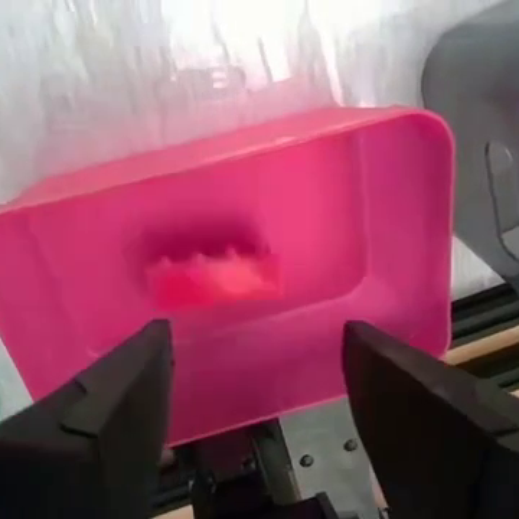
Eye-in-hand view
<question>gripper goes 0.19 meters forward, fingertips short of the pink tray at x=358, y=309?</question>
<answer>No.</answer>
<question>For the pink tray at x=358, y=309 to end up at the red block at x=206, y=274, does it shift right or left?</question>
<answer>left</answer>
